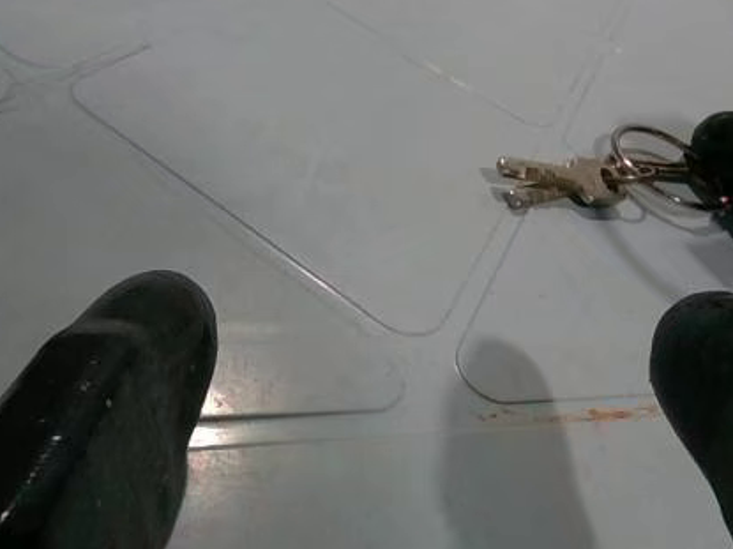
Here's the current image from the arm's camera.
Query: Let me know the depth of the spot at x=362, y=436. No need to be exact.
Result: 0.12 m.
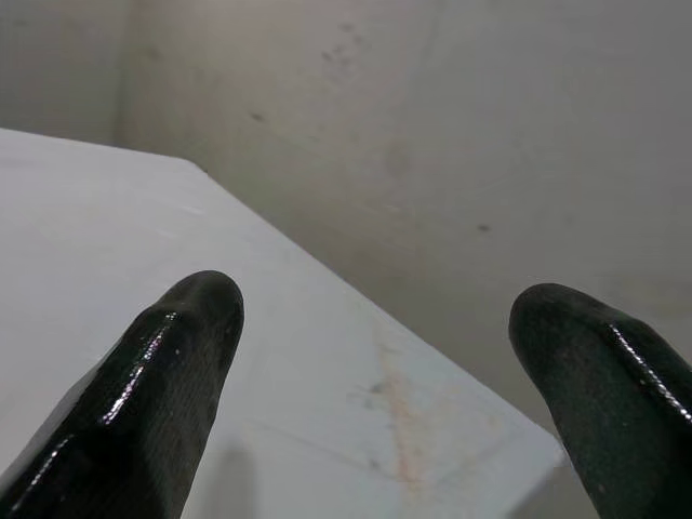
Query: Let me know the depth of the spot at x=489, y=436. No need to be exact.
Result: 0.35 m.
